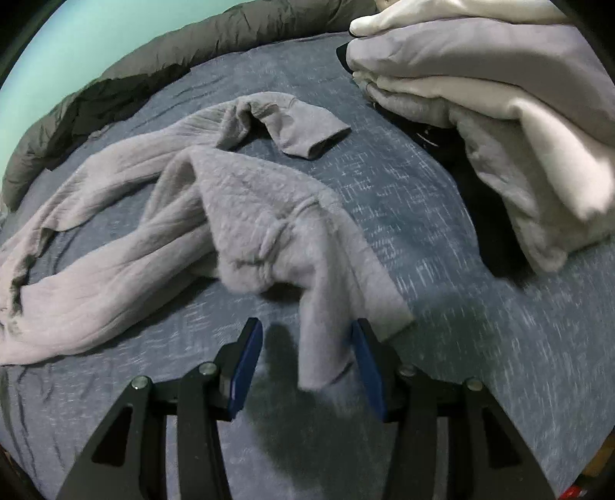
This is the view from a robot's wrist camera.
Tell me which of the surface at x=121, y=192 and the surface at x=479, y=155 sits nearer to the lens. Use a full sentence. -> From the camera's viewpoint, the closer of the surface at x=121, y=192 and the surface at x=479, y=155 is the surface at x=479, y=155.
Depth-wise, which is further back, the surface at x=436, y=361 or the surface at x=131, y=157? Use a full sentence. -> Of the surface at x=436, y=361 and the surface at x=131, y=157, the one farther from the camera is the surface at x=131, y=157.
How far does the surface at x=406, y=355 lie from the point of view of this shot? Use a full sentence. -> The camera sees the surface at x=406, y=355 at a depth of 123 mm.
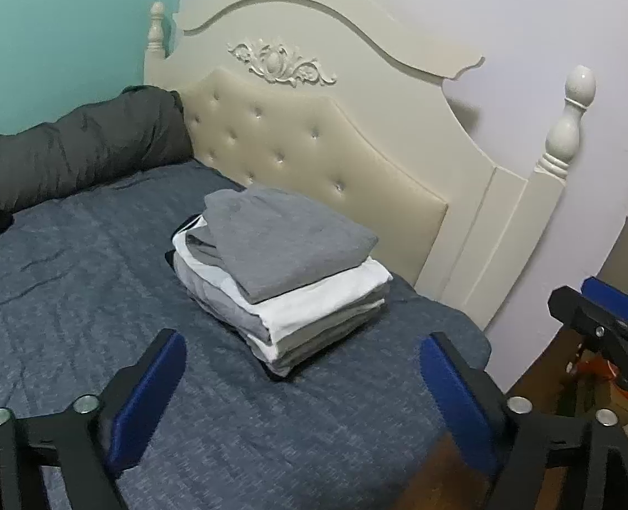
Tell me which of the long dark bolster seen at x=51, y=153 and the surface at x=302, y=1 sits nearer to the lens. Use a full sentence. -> From the camera's viewpoint, the closer of the long dark bolster seen at x=51, y=153 and the surface at x=302, y=1 is the surface at x=302, y=1.
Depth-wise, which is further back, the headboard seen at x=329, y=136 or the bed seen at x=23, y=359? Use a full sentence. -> Of the headboard seen at x=329, y=136 and the bed seen at x=23, y=359, the one farther from the camera is the headboard.
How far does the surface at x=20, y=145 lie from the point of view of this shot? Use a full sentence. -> The camera sees the surface at x=20, y=145 at a depth of 719 mm.
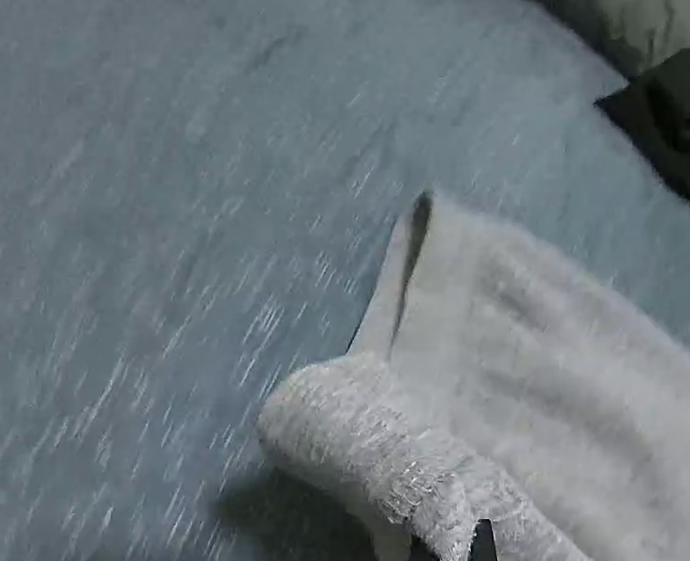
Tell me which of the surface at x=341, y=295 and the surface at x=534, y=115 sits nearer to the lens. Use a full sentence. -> From the camera's viewpoint, the closer of the surface at x=341, y=295 and the surface at x=534, y=115 is the surface at x=341, y=295.
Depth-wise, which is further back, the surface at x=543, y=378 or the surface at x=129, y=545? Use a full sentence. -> Of the surface at x=543, y=378 and the surface at x=129, y=545, the one farther from the camera is the surface at x=543, y=378.
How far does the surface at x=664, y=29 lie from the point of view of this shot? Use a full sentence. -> The camera sees the surface at x=664, y=29 at a depth of 639 mm.
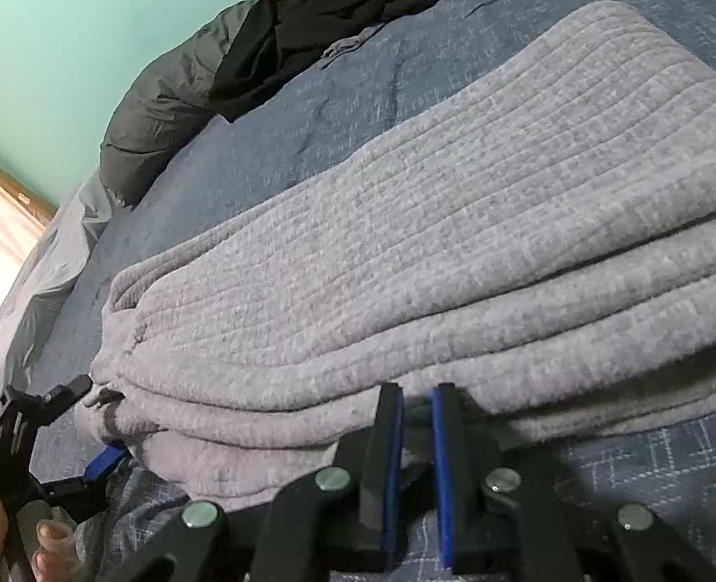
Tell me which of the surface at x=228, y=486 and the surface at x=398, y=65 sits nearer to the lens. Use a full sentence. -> From the camera's viewpoint, the closer of the surface at x=228, y=486 and the surface at x=398, y=65 is the surface at x=228, y=486.
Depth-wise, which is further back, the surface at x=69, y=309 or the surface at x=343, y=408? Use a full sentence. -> Of the surface at x=69, y=309 and the surface at x=343, y=408, the one farther from the camera is the surface at x=69, y=309.
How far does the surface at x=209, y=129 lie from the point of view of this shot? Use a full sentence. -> The camera sees the surface at x=209, y=129 at a depth of 859 mm.
